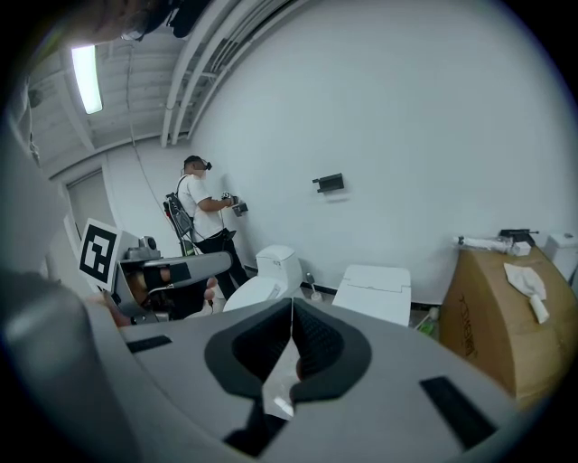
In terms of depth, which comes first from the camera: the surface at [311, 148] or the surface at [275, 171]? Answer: surface at [311, 148]
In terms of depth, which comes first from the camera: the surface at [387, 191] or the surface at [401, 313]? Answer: surface at [401, 313]
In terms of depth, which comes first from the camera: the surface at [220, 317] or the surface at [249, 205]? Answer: surface at [220, 317]
